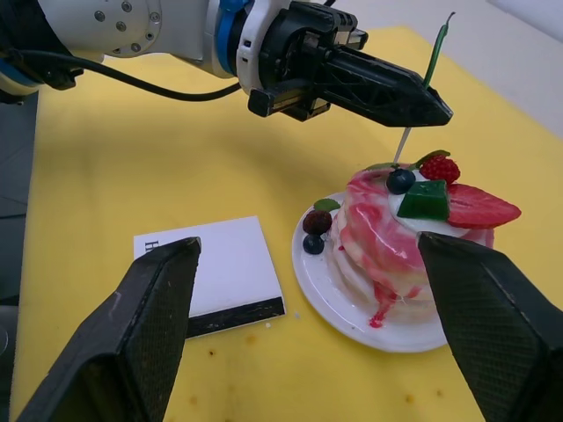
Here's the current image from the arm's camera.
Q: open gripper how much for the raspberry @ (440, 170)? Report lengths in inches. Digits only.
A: 0.7
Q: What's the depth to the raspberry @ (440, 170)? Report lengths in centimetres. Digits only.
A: 17.3
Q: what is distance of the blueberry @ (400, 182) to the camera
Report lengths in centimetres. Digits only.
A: 17.3
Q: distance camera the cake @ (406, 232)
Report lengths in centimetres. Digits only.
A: 16.7
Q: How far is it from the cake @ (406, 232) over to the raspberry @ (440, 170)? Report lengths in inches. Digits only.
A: 1.5
